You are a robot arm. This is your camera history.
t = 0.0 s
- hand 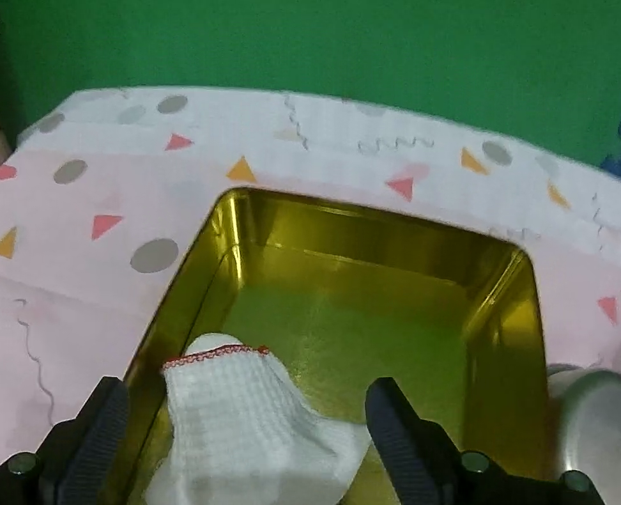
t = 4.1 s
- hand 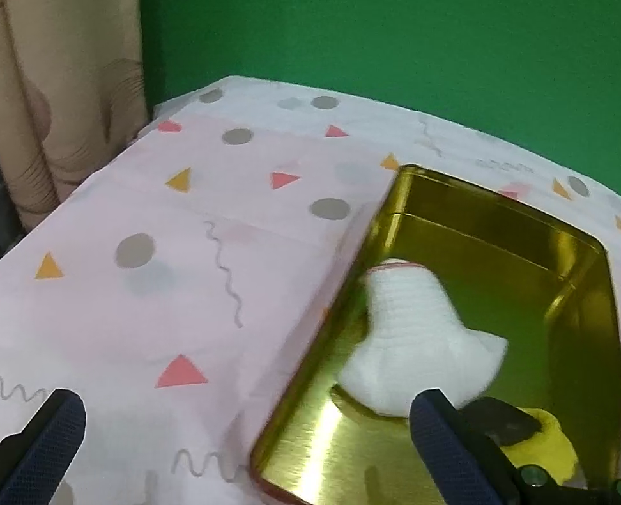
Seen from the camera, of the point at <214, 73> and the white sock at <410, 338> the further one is the point at <214, 73>.
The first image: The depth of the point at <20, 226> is 25 centimeters.
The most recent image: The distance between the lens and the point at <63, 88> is 32 centimeters.
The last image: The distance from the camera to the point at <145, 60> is 55 centimeters.
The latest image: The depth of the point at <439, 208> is 30 centimeters.
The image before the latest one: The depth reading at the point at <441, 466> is 7 centimeters.
